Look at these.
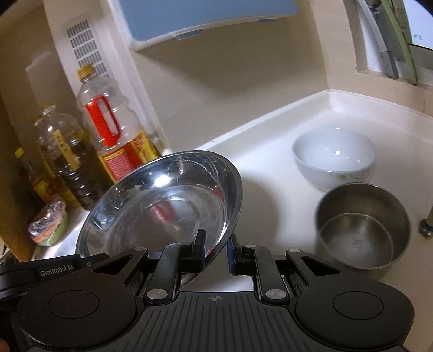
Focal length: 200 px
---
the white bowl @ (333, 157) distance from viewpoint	28.2cm.
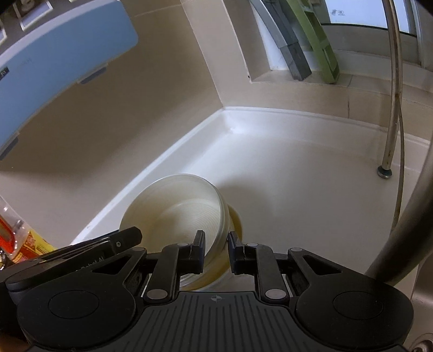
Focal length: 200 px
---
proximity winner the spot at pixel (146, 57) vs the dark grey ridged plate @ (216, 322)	The dark grey ridged plate @ (216, 322).
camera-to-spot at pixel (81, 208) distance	29.3cm.
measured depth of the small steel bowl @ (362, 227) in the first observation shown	20.0cm.
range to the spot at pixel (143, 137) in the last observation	35.0cm.
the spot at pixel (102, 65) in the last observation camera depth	19.6cm.
